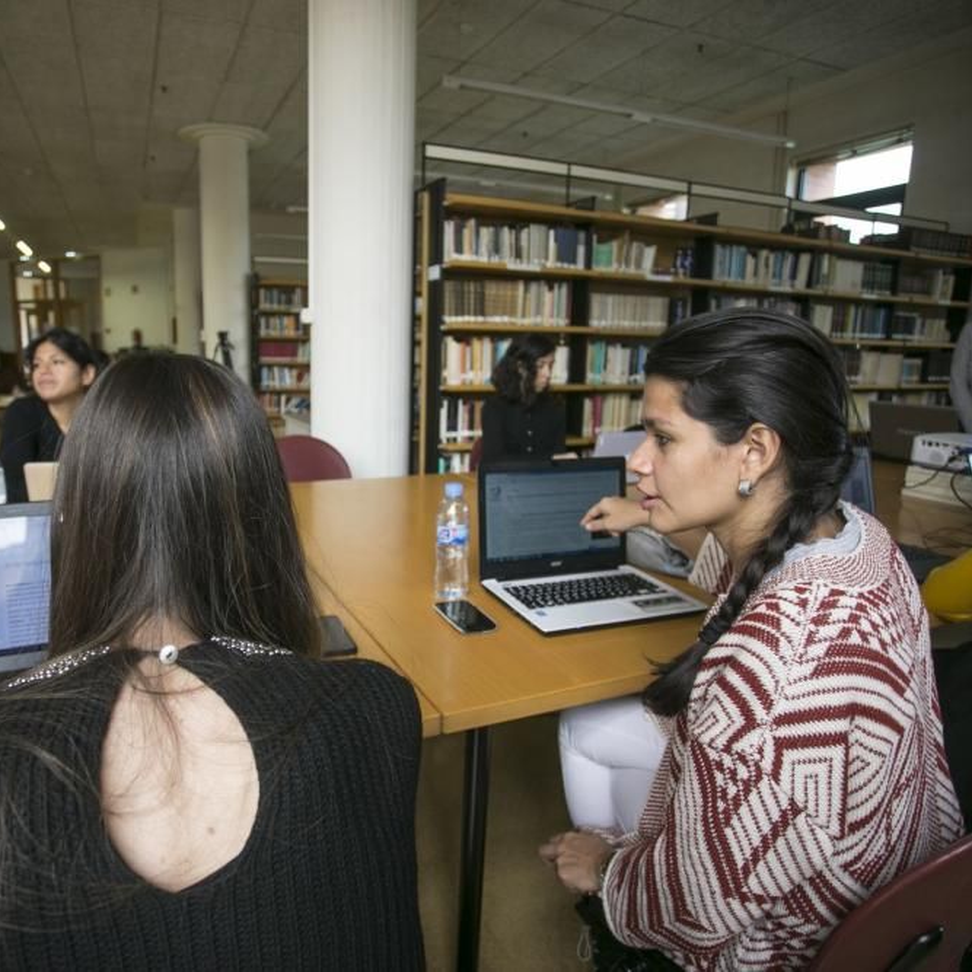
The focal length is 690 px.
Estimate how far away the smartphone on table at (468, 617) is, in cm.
140.1
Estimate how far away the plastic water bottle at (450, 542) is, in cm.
156.8
